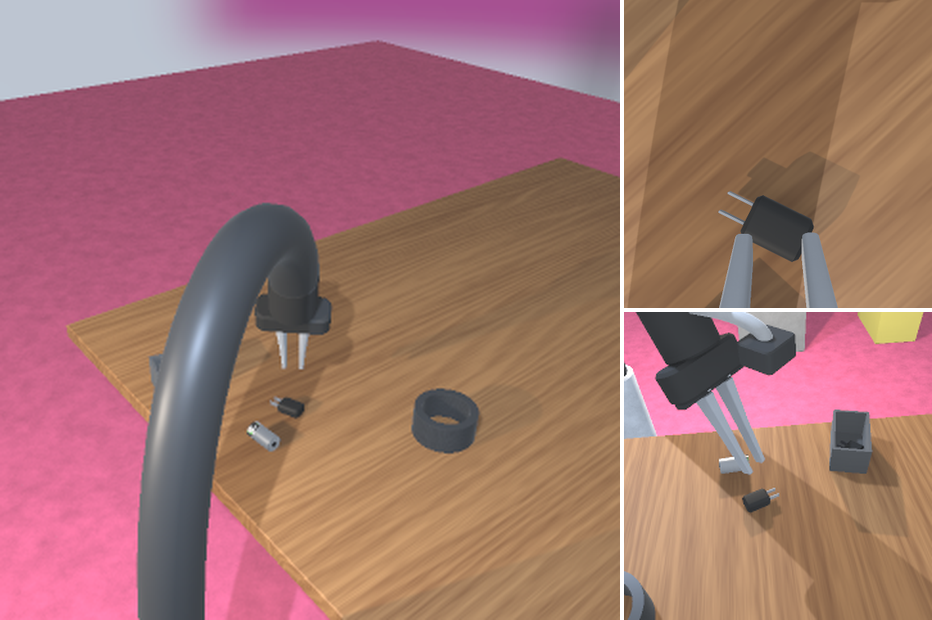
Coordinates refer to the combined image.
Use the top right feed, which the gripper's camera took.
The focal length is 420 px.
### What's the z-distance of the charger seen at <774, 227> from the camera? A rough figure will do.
Approx. 247 mm.

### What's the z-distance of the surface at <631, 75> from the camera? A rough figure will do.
Approx. 270 mm.

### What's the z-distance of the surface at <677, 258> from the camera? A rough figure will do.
Approx. 267 mm.

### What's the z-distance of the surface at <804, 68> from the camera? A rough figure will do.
Approx. 268 mm.

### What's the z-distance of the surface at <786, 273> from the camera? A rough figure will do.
Approx. 266 mm.

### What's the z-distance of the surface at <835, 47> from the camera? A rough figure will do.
Approx. 267 mm.

